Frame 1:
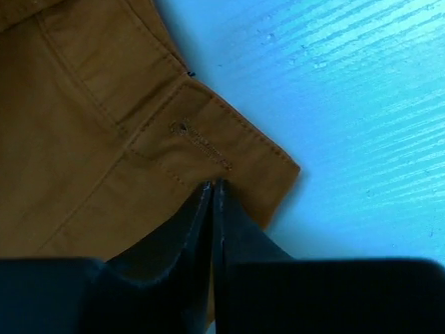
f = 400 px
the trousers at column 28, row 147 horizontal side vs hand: Left.
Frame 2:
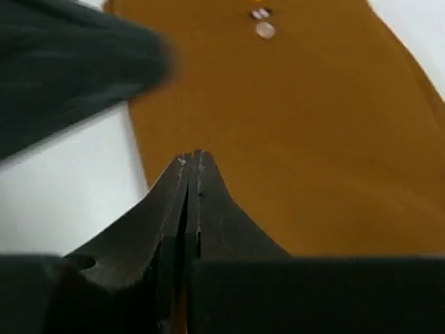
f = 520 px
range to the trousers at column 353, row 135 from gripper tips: 26.7 cm.
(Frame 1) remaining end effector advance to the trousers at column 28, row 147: 2.9 cm.
